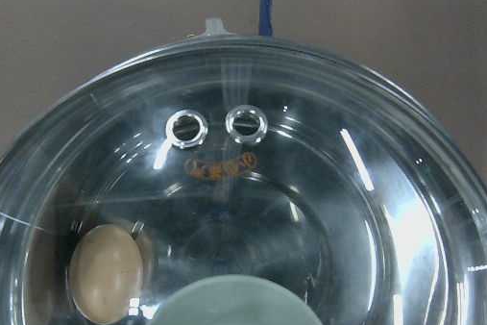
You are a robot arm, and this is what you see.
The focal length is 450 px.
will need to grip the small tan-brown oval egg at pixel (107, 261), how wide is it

About 41 millimetres

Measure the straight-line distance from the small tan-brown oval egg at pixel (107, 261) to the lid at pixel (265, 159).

About 108 millimetres

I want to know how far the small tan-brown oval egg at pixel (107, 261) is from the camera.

About 256 millimetres

